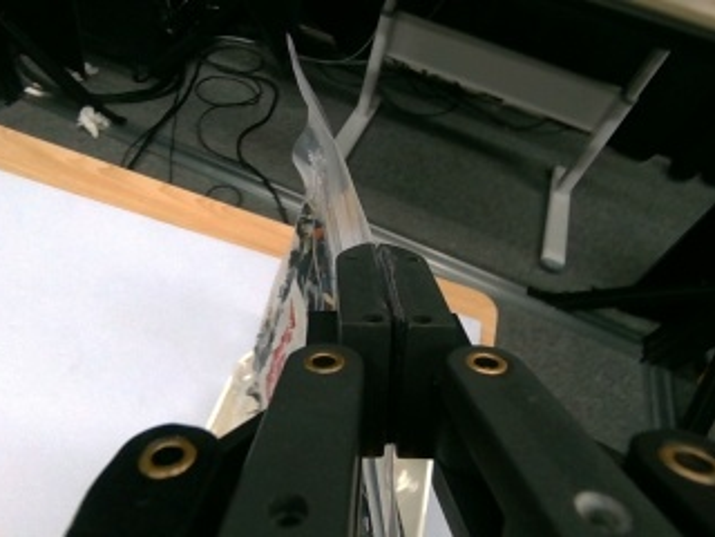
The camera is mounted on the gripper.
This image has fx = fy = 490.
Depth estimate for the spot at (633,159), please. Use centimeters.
188
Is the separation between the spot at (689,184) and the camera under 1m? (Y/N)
N
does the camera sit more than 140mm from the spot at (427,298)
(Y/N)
N
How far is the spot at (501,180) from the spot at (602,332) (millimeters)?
589
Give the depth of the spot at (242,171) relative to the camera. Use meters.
1.44
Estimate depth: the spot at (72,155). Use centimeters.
54
